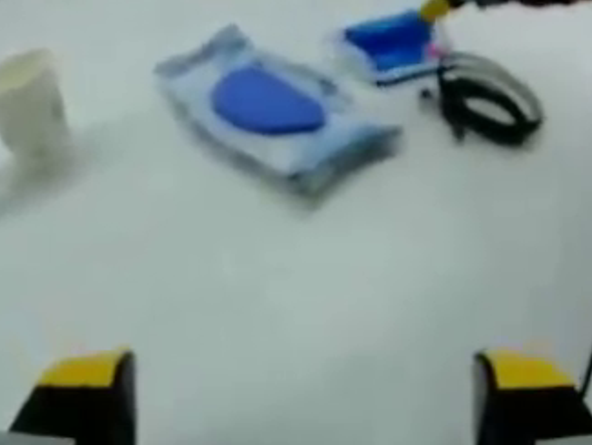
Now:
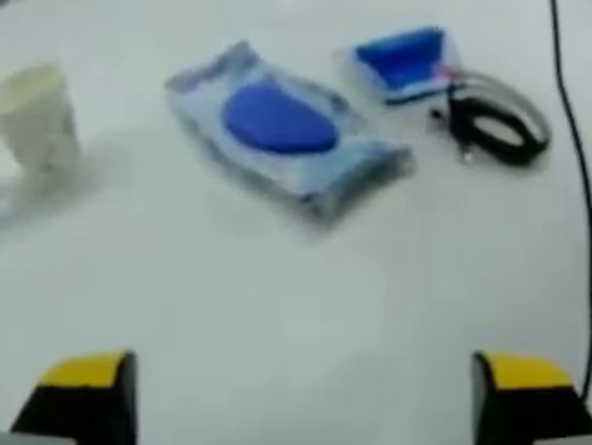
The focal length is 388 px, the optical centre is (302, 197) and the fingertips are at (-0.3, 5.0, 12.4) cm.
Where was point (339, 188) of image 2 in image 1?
[328, 167]
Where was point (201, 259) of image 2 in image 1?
[190, 241]
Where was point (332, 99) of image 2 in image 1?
[321, 81]
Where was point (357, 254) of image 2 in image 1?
[348, 235]
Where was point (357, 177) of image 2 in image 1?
[347, 157]
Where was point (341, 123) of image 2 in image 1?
[330, 104]
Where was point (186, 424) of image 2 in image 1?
[181, 414]
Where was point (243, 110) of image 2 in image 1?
[231, 93]
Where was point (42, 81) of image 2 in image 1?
[33, 66]
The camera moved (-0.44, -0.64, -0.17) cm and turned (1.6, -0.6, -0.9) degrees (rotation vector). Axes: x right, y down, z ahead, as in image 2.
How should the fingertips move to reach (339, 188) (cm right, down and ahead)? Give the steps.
Same point in image 1: (328, 167)
Lens distortion: small
Without the rotation = (328, 167) rotated by (-1.6, 0.6, 0.9) degrees = (332, 178)
Disparity in y = 178 - 188 = -10 px
Pixels from centre = 178 - 197 = -19 px
Depth = (focal length * move down - pixels from centre * move ahead) / disparity = (388 * (-0.64) - (-19) * (-0.17)) / (-10) = (-248.32 - 3.23) / (-10) = -251.55 / (-10) = 25.2 cm
Right of the camera = (x - centre x) * depth / focal length = (339 - 302) * 25.2 / 388 = 2.4 cm
Down from the camera = (y - centre y) * depth / focal length = (188 - 197) * 25.2 / 388 = -0.6 cm
From the fingertips = (right, down, depth) - fingertips = (2.4, -0.6, 25.2) - (-0.3, 5.0, 12.4) = (2.7, -5.6, 12.8) cm
Between the fingers? no
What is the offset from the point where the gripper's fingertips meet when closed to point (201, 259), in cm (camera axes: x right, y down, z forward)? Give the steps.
Same point in image 1: (190, 241)
Lens distortion: small
Without the rotation = (190, 241) rotated by (-1.6, 0.6, 0.9) degrees = (193, 250)
Disparity in y = 250 - 259 = -9 px, too small to triangulate
Depth ≈ 23.0 cm
Right of the camera ≈ -6.2 cm
Down from the camera ≈ 3.8 cm
From the fingertips = (right, down, depth) - fingertips = (-6.2, 3.8, 23.0) - (-0.3, 5.0, 12.4) = (-5.9, -1.2, 10.6) cm
Between the fingers? no
